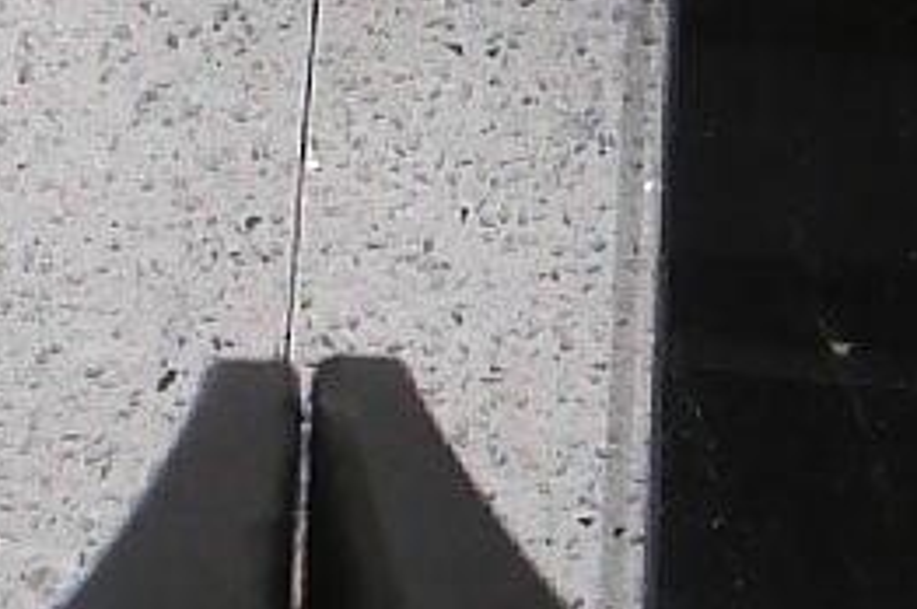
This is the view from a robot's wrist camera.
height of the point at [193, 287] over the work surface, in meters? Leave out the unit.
0.000
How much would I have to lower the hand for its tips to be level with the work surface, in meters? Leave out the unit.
0.151
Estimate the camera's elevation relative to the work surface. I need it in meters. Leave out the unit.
0.275
